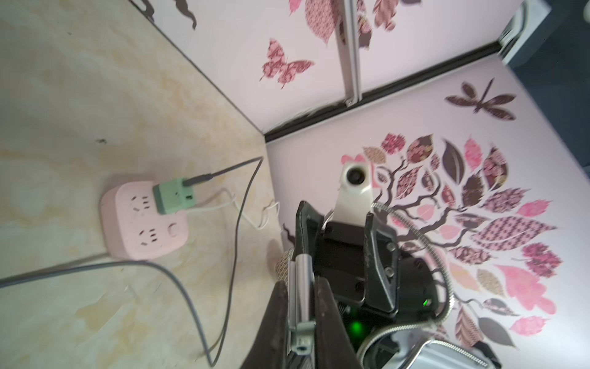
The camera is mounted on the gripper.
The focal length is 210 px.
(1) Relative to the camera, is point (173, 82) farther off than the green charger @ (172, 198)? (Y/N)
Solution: Y
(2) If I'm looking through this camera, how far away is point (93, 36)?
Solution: 12 in
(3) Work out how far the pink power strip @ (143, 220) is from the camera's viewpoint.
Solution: 10 in
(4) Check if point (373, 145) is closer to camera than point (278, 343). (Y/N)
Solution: N
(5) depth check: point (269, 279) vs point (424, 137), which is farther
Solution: Point (424, 137)
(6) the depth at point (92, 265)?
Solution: 9 in
